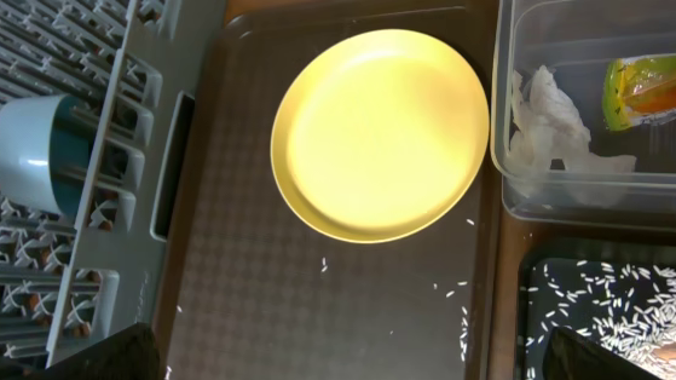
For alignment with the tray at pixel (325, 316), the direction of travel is left.
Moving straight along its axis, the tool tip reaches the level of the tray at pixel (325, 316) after 0.19 meters.
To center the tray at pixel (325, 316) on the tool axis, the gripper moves 0.02 meters left and 0.14 meters down.
